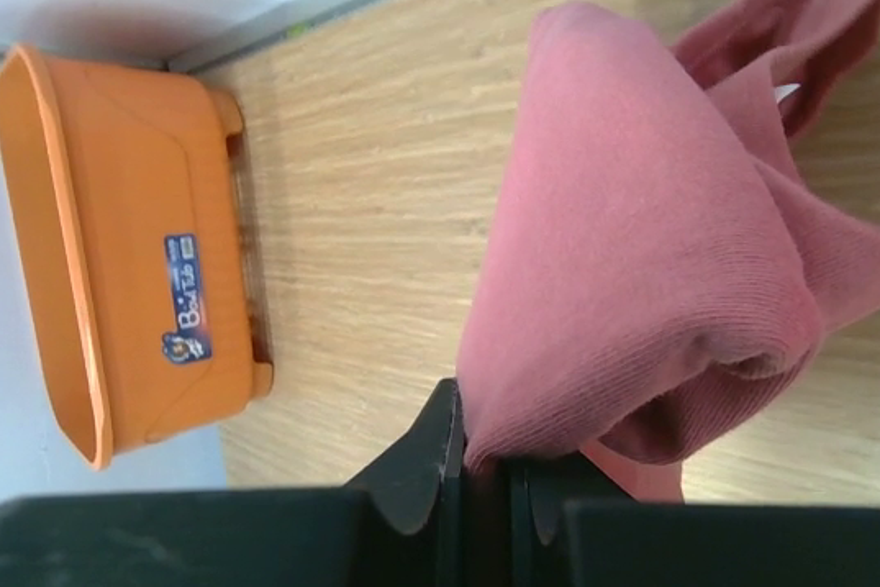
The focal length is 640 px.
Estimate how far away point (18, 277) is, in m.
0.710
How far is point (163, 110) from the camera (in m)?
0.570
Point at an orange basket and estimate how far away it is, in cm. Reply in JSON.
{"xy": [113, 151], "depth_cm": 53.7}
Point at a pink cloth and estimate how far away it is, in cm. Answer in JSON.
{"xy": [667, 276], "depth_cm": 10.0}
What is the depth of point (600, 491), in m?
0.078
